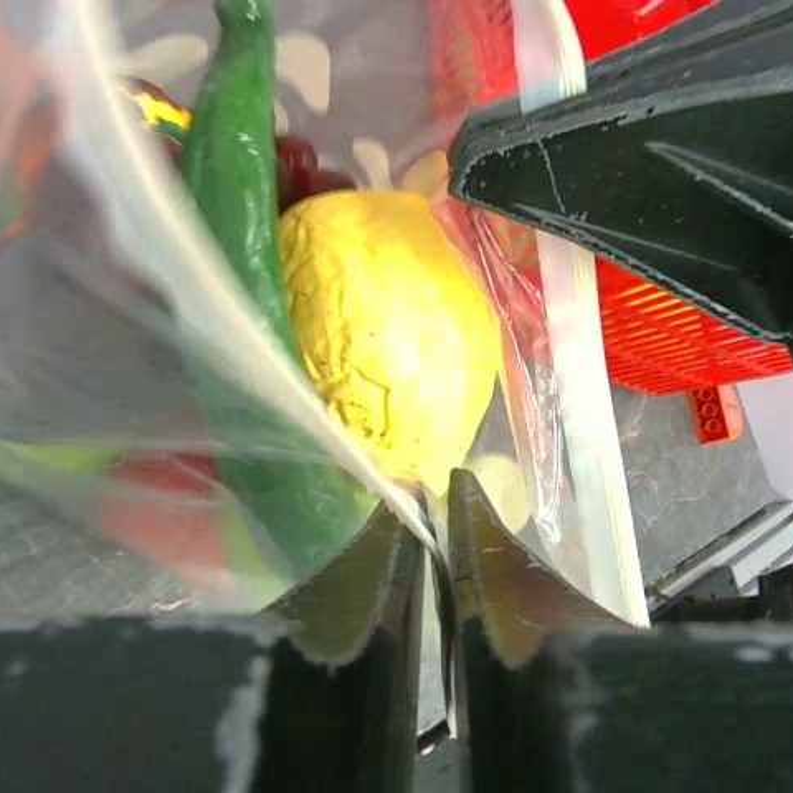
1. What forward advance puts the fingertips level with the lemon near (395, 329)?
3.3 cm.
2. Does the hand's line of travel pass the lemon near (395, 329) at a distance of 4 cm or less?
Yep.
